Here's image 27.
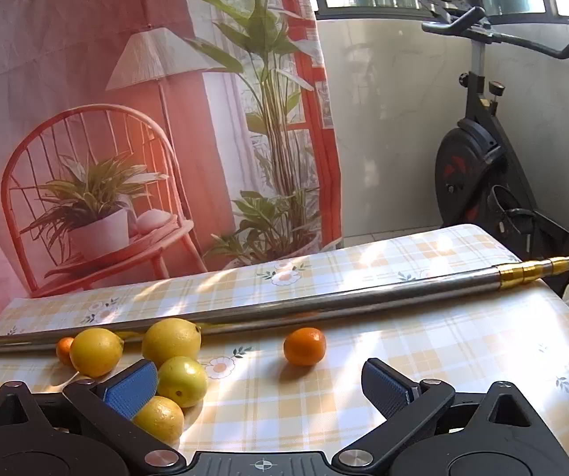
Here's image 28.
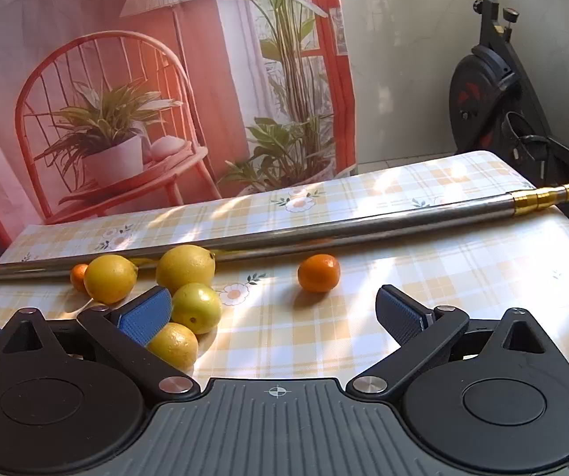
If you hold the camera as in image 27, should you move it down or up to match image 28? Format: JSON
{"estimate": "down"}

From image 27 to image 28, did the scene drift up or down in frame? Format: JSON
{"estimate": "up"}

